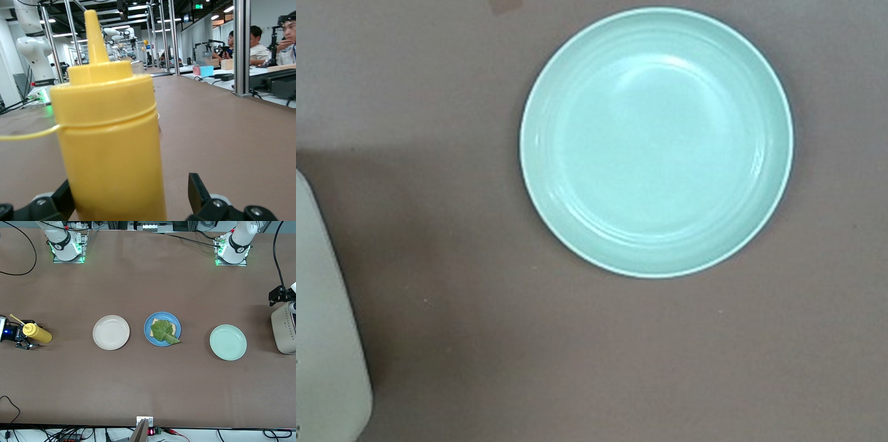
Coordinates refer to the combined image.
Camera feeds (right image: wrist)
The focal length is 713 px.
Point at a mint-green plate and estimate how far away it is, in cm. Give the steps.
Position in the image: (656, 145)
Edge pixels: (520, 143), (793, 143)
Size in pixels = 793 - 520 = 273 px
Real size ≈ 20.1 cm
Distance from the camera = focal length * real size / size in pixels = 713 * 20.1 / 273 = 52.5 cm
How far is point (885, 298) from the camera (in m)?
0.555
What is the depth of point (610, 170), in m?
0.541
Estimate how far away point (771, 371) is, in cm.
57.0
